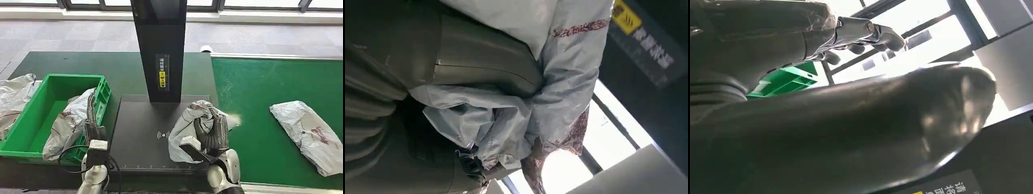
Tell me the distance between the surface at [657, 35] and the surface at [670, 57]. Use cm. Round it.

roughly 3 centimetres

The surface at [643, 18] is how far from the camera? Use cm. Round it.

Roughly 23 centimetres from the viewpoint.

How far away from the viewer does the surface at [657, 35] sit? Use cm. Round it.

It's roughly 23 centimetres from the lens.

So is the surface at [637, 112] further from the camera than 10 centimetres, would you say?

Yep

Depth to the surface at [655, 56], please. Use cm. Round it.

The surface at [655, 56] sits about 24 centimetres away.

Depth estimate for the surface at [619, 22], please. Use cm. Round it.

Roughly 25 centimetres from the viewpoint.

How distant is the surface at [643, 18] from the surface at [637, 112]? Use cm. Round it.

About 13 centimetres.

